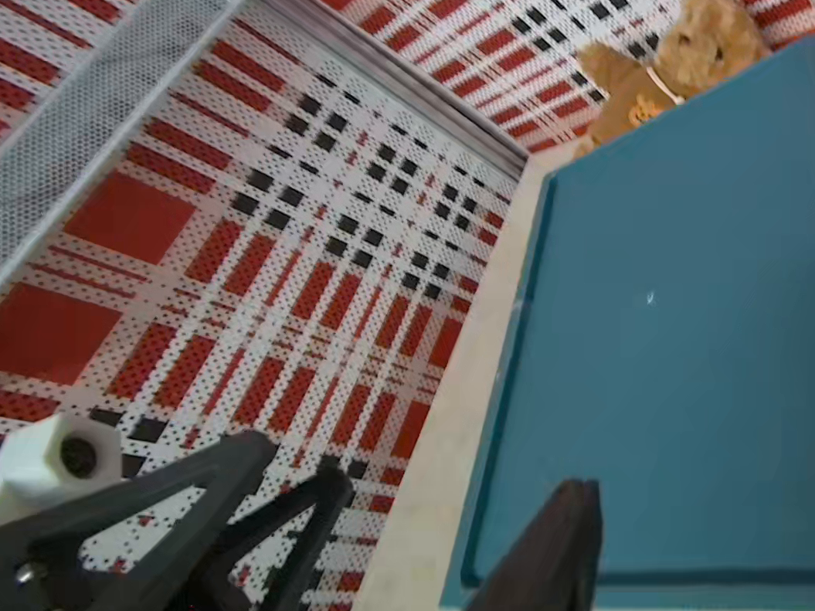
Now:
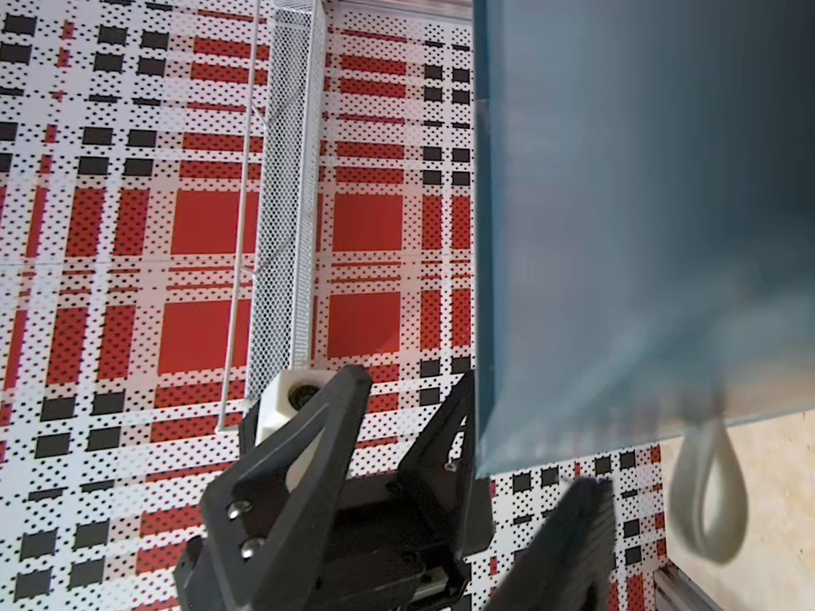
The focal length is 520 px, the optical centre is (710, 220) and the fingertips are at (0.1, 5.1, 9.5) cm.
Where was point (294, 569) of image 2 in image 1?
out of view
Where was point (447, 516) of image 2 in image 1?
out of view
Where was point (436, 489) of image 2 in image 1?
[224, 606]
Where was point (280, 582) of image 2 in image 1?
out of view
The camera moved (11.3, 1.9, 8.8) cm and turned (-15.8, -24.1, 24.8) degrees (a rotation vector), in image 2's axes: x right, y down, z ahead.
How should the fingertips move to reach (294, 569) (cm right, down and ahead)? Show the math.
In image 1: out of view, so can't triangulate
Depth ≈ 19.5 cm
Right of the camera ≈ -15.7 cm
Down from the camera ≈ 12.3 cm
Offset = (right, down, depth) − fingertips = (-15.7, 12.3, 19.5) − (0.1, 5.1, 9.5) = (-15.8, 7.2, 10.0) cm
Between the fingers? no
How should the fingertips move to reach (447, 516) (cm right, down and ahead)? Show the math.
In image 1: out of view, so can't triangulate
Depth ≈ 25.9 cm
Right of the camera ≈ -13.2 cm
Down from the camera ≈ 13.8 cm
Offset = (right, down, depth) − fingertips = (-13.2, 13.8, 25.9) − (0.1, 5.1, 9.5) = (-13.3, 8.7, 16.4) cm
Between the fingers? no
